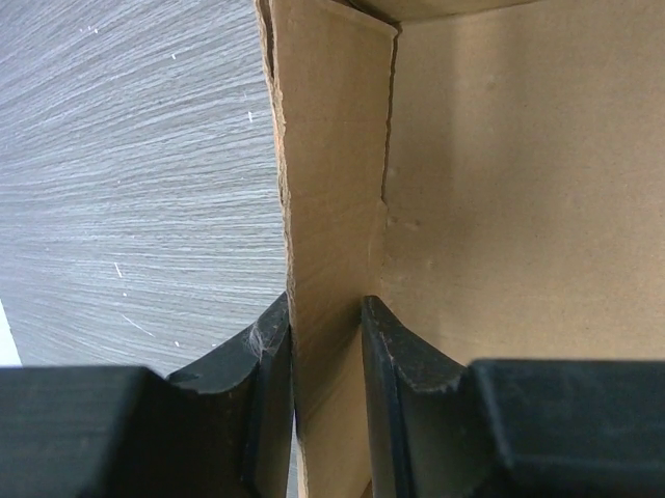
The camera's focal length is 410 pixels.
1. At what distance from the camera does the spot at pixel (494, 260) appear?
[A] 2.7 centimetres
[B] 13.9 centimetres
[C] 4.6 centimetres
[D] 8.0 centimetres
[B]
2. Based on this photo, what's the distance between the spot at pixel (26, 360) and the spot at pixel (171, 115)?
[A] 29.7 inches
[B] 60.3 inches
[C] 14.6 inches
[C]
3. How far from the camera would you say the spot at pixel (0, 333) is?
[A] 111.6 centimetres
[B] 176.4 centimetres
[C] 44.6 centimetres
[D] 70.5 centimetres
[C]
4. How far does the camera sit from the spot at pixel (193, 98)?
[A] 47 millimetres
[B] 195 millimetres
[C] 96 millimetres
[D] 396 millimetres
[B]
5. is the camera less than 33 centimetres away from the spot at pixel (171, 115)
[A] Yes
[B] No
[A]
